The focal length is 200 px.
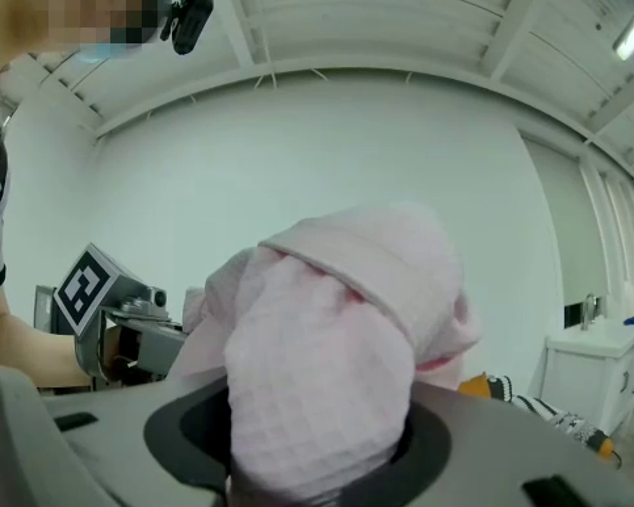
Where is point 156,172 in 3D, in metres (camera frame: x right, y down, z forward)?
(-1.290, -0.676, 1.270)

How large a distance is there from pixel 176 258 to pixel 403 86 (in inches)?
88.12

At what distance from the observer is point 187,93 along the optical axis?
1.309 meters

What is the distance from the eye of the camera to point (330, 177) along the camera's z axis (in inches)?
46.19

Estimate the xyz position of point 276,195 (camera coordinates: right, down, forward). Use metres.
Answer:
(-0.243, -0.356, 1.160)

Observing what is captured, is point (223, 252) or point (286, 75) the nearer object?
point (223, 252)

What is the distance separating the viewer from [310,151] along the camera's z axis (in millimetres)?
1225

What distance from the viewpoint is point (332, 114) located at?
51.13 inches

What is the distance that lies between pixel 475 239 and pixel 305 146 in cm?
123.1

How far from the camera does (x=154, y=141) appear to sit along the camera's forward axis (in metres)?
1.368

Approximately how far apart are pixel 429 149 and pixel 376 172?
47.6 centimetres

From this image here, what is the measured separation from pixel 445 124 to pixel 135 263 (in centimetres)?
254.1

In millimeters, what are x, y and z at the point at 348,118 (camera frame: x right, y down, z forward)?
(239, -970, 1284)

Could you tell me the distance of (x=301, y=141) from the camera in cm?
125.0

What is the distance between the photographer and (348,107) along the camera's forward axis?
131.3 cm

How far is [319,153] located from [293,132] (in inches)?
10.89

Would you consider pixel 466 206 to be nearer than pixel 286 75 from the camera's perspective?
Yes

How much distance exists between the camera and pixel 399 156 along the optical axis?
3.912 ft

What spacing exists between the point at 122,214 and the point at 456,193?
2486mm

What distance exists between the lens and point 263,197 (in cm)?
116.0
